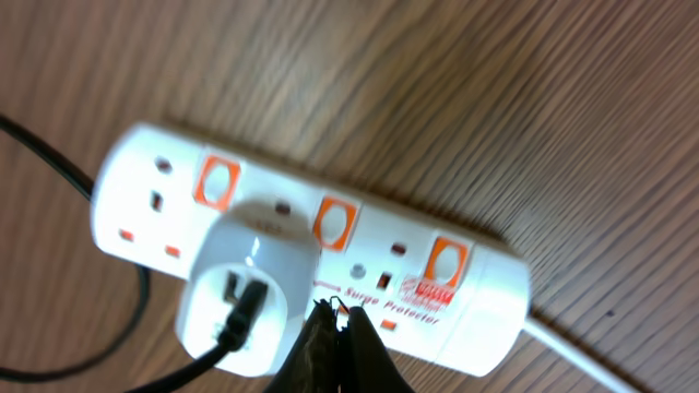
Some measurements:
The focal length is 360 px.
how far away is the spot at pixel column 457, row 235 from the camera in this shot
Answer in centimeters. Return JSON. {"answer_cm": 16.3}
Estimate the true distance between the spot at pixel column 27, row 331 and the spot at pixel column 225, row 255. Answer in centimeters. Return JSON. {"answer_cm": 18.6}
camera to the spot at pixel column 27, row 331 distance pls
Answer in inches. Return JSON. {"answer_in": 8.5}
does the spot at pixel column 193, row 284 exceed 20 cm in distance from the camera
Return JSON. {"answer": false}
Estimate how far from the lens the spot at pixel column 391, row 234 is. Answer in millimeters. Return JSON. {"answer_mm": 159}
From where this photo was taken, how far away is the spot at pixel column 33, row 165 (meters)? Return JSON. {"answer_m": 0.183}
